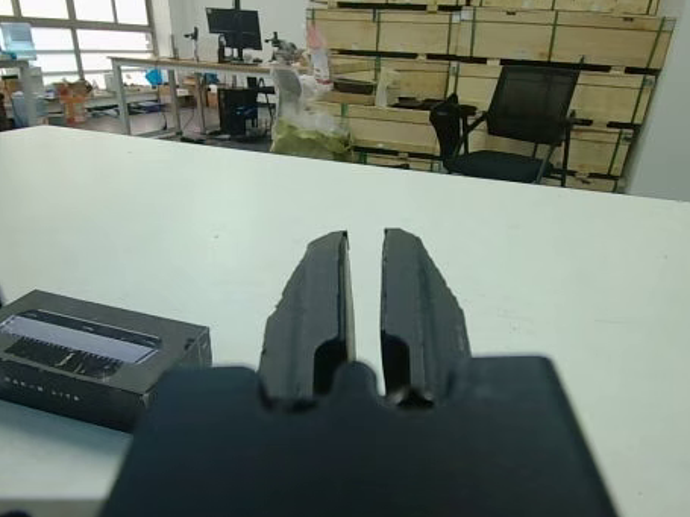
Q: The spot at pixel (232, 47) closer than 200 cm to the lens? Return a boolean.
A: false
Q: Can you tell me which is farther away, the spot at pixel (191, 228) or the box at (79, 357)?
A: spot at pixel (191, 228)
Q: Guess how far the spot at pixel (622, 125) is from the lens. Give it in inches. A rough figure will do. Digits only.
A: 94
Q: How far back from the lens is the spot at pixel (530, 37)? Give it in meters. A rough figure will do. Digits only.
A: 2.47
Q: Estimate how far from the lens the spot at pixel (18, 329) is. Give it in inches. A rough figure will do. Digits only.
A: 9
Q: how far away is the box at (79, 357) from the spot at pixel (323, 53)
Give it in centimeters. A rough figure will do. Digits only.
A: 324
